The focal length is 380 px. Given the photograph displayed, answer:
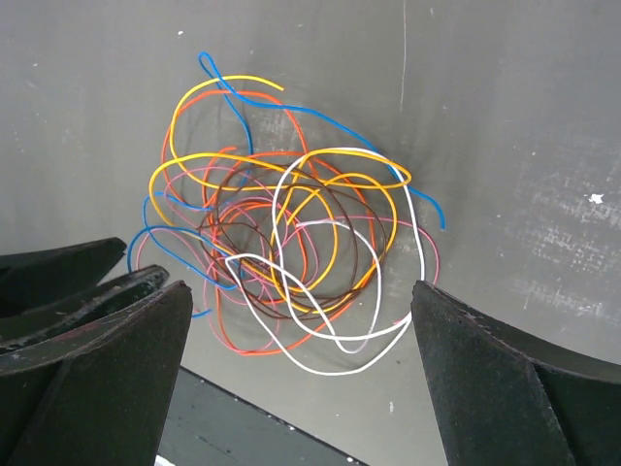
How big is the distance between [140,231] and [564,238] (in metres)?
0.323

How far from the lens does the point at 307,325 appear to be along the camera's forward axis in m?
0.291

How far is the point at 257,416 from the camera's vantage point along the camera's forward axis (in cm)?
33.2

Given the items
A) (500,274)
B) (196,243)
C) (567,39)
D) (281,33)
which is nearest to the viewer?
(567,39)

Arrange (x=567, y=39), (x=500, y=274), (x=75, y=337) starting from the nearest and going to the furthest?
1. (x=75, y=337)
2. (x=567, y=39)
3. (x=500, y=274)

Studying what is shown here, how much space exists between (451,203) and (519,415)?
0.172m

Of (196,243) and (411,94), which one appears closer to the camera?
(411,94)

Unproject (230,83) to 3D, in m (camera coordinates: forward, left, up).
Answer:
(0.272, 0.058, 0.110)

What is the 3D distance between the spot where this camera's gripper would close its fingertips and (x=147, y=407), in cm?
6.6

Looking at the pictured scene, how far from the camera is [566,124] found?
19.9 centimetres

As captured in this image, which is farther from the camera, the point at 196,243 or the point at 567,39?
the point at 196,243

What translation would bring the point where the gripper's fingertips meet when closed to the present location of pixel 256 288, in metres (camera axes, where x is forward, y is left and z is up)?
(0.155, 0.039, -0.022)

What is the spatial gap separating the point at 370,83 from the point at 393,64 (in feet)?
0.056

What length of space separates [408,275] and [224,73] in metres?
0.192

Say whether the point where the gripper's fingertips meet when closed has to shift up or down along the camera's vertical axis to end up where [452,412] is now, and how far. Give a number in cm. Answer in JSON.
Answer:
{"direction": "down", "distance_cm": 3.0}

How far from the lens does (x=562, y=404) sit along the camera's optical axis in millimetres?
62

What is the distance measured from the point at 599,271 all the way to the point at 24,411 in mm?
253

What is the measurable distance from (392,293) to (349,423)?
117mm

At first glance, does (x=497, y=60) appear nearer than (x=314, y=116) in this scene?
Yes

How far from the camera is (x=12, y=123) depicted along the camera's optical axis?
0.380 metres

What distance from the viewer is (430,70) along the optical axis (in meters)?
0.219

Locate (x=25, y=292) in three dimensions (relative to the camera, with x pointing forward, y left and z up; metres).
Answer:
(0.209, 0.158, -0.031)

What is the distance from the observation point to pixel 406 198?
241mm

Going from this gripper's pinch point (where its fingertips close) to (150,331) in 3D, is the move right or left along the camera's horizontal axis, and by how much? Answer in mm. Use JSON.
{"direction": "left", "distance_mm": 42}

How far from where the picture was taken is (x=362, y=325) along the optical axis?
0.896ft

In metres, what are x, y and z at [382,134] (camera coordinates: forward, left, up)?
(0.238, -0.045, 0.064)

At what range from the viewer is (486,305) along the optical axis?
0.773ft
